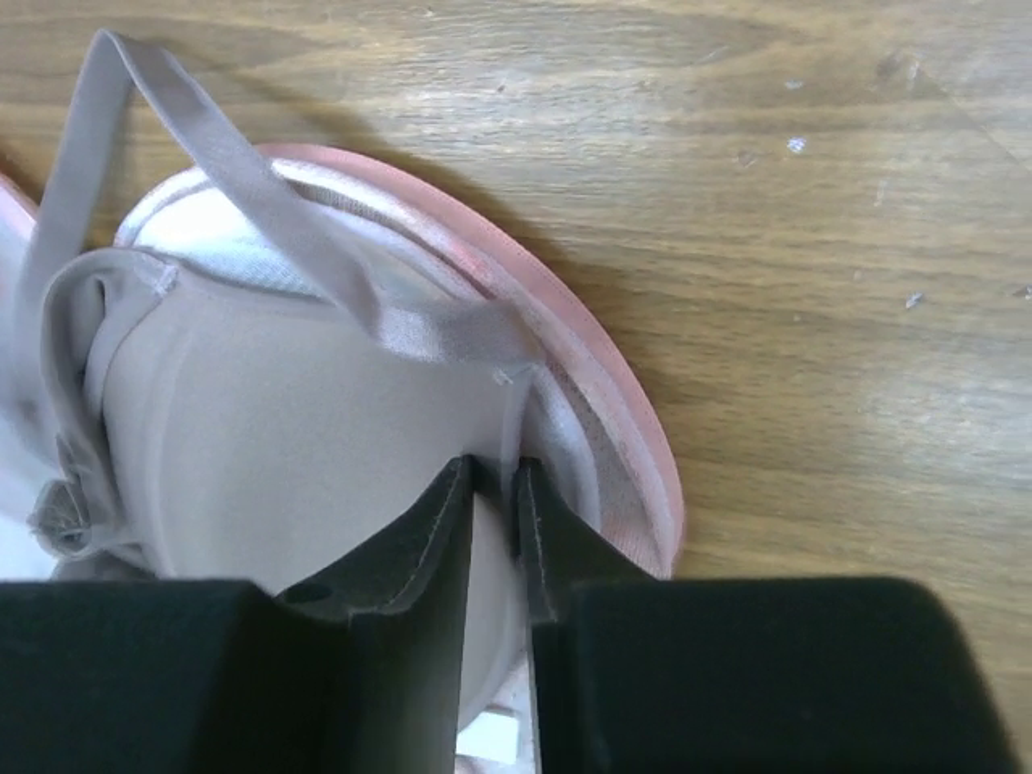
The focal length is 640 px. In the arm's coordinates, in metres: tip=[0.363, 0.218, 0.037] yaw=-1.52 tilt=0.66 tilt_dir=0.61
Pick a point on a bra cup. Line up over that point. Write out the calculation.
Bra cup: pixel (274, 436)
Spot straight below the gripper: (494, 474)
Offset right in the image ≈ -0.053 m
Offset up in the image ≈ 0.007 m
Image right, in the arm's axes = (cos(yaw), sin(yaw)) = (cos(-1.52), sin(-1.52)) = (0.051, -0.999)
Image up, in the arm's axes = (-sin(yaw), cos(yaw)) = (0.999, 0.051)
Move = offset right × image right + offset up × image up = -0.053 × (0.051, -0.999) + 0.007 × (0.999, 0.051) = (0.004, 0.053) m
Goal = tip + move = (0.363, 0.218) + (0.004, 0.053) = (0.367, 0.271) m
Distance to move = √(0.004² + 0.053²) = 0.053 m
Already lined up (within 0.02 m)? 0.053 ≥ 0.02, so no
